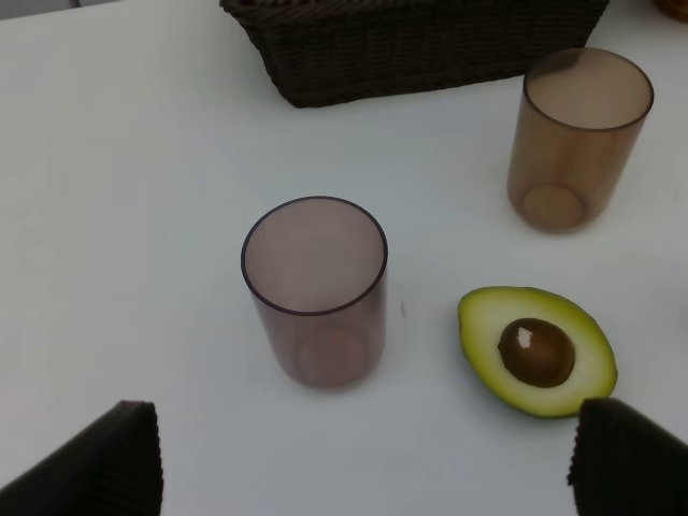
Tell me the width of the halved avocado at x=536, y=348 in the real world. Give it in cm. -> Just about 7.6 centimetres.
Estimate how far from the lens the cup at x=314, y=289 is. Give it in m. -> I'd estimate 0.395 metres.
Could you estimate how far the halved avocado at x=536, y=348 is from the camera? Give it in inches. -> About 13.4 inches from the camera.
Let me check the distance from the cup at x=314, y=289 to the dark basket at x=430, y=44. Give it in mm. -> 211 millimetres
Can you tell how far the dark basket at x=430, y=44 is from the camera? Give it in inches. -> It's about 18.9 inches away.
